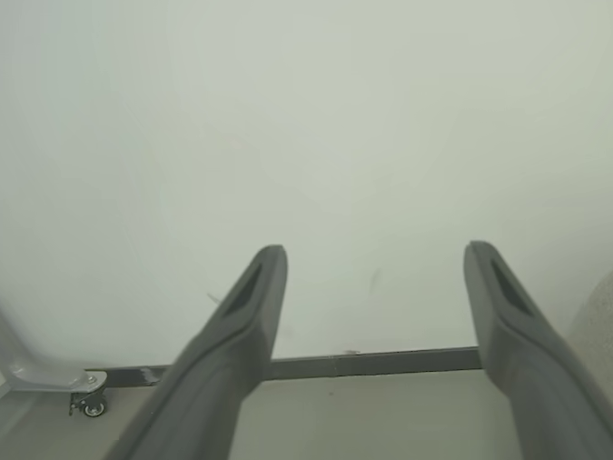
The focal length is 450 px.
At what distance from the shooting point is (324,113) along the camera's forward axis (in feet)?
1.787

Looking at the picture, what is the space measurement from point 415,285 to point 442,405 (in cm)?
19.3

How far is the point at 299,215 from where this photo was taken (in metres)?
0.625

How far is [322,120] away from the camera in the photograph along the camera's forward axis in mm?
549

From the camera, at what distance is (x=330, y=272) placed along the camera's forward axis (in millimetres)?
664

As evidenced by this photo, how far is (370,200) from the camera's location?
588mm

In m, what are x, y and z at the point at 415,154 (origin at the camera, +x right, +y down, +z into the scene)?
(0.134, -0.093, 0.543)

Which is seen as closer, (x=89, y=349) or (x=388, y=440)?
(x=388, y=440)

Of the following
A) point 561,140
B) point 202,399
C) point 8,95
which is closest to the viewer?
point 202,399

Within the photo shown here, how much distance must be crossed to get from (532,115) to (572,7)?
0.366 ft

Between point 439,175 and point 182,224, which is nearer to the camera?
point 439,175

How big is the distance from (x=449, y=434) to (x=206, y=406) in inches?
25.29

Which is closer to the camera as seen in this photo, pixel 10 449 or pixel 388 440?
pixel 388 440

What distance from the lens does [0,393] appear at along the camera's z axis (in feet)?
2.800

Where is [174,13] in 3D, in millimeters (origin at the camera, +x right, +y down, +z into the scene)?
(-148, -245, 527)

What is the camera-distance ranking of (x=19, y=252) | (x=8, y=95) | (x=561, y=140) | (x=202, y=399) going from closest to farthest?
1. (x=202, y=399)
2. (x=561, y=140)
3. (x=8, y=95)
4. (x=19, y=252)

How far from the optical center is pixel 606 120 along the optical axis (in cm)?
47.0

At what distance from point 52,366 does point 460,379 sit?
0.743 meters

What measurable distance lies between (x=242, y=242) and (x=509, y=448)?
0.469 metres

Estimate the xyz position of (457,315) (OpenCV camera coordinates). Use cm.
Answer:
(22.6, 12.7, 65.3)

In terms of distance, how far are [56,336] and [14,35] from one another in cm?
52.9

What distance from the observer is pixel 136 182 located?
65.8cm

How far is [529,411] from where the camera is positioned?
0.070m
